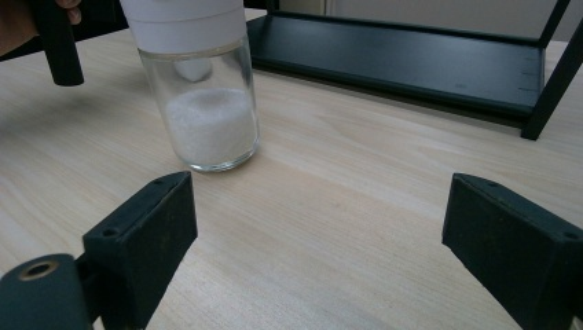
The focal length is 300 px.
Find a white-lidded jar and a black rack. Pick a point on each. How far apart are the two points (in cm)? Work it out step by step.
White-lidded jar: pixel (189, 32), depth ≈ 13.7 cm
Black rack: pixel (472, 72), depth ≈ 29.2 cm
Gap across the image ≈ 22.8 cm
Depth gap = 29.2 - 13.7 = 15.5 cm
Total distance = sqrt(gap across the image^2 + depth gap^2) = sqrt(22.8^2 + 15.5^2) = 27.6 cm
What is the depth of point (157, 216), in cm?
7.3
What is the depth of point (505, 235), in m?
0.070
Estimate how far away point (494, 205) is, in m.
0.073
